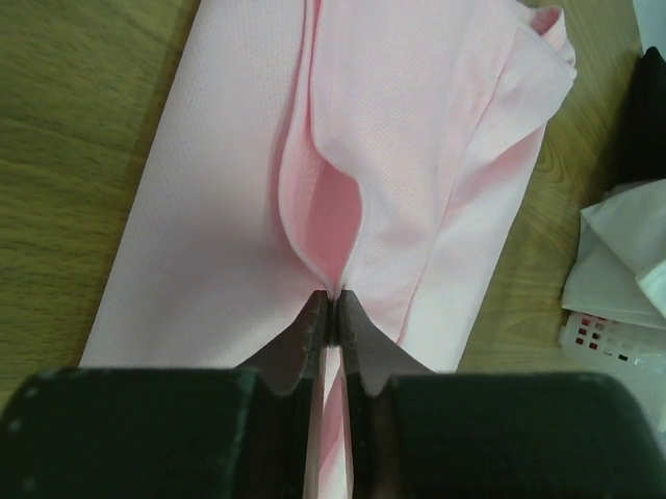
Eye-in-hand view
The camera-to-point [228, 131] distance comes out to 12.2 centimetres.
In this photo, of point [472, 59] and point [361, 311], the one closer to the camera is point [361, 311].
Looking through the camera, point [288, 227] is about 14.0 centimetres away.
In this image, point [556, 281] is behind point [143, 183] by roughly 28.1 centimetres.
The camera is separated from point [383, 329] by 18.2 centimetres.
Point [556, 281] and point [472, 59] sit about 28.2 centimetres from each other.
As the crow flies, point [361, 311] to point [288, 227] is 4.0 centimetres.
